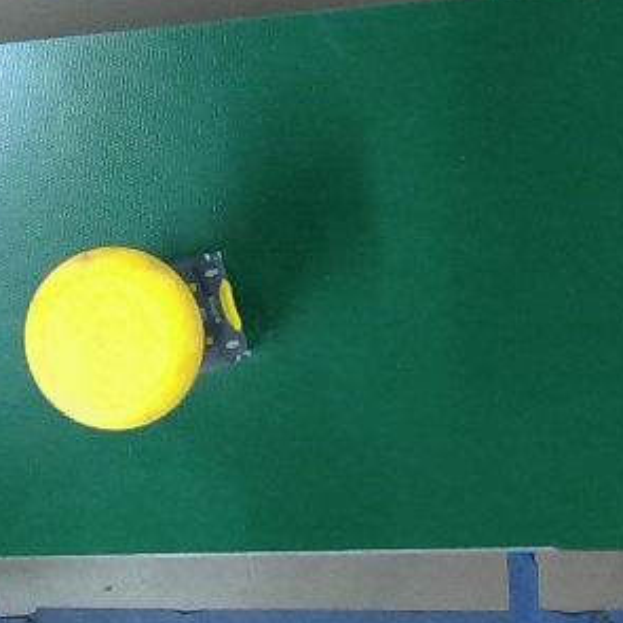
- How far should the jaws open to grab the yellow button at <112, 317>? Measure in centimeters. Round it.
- Maybe 4 centimeters.
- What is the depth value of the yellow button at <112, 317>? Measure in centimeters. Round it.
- Roughly 21 centimeters.
